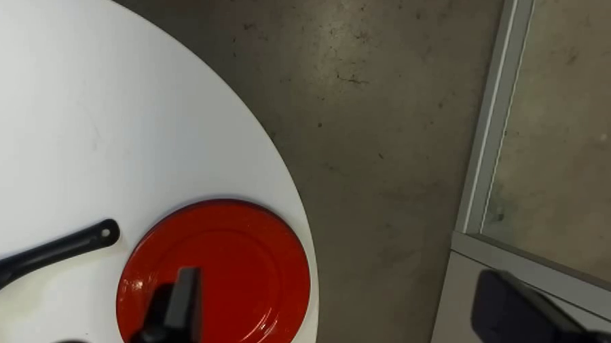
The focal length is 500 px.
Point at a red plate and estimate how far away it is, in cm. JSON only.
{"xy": [225, 236], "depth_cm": 58.5}
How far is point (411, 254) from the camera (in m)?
1.54
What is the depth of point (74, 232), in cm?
59.1
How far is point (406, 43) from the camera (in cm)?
136.4
